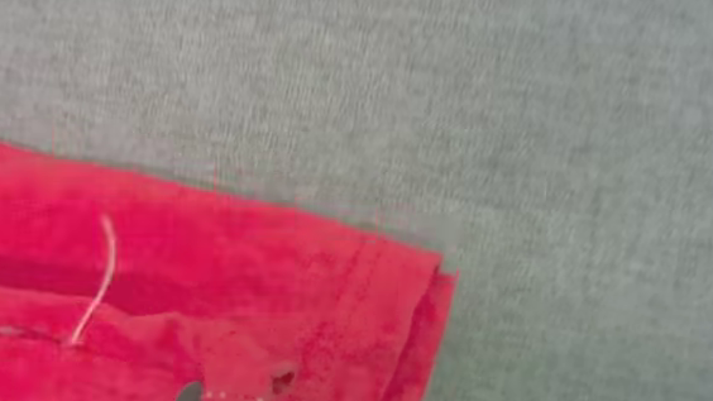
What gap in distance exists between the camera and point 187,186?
0.151 meters

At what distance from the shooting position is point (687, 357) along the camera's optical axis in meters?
0.159

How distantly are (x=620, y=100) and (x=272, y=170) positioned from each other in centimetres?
8.8

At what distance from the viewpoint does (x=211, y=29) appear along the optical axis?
17.6cm

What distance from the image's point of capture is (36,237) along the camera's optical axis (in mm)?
144

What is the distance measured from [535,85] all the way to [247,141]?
74 millimetres

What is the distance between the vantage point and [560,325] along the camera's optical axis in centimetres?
16.0

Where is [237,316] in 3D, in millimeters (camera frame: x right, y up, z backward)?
(-27, -27, -141)

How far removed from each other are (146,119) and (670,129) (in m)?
0.133

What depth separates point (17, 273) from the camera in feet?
0.466

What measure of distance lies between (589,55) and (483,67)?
26 millimetres

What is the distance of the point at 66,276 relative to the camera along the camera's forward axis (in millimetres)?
143

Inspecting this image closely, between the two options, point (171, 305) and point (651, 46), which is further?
point (651, 46)

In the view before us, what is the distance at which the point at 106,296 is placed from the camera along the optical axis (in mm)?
142

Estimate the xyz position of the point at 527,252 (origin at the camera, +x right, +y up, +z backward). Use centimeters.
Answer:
(4.1, -1.3, -16.4)

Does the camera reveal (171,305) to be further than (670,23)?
No

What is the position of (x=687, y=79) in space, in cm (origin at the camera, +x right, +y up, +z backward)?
(8.0, 2.9, -18.0)

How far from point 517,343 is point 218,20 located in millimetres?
116

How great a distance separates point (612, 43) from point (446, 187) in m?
0.057

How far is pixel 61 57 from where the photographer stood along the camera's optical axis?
0.563 feet
